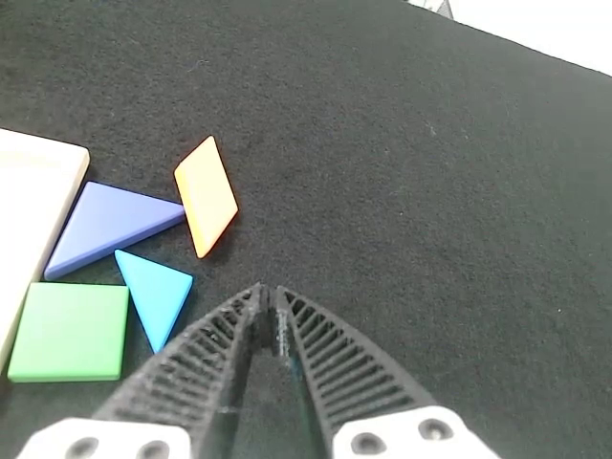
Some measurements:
Operator: What distance separates the blue triangle at (152,292) from the camera? Tell me briefly.
Robot: 17.7 cm, roughly.
Operator: depth check: the spot at pixel (201,143) vs the spot at pixel (471,185), which is farther
Answer in a sentence.
Robot: The spot at pixel (471,185) is further away.
Operator: the depth at the spot at pixel (588,273)? Tell me briefly.
Robot: About 26.6 cm from the camera.
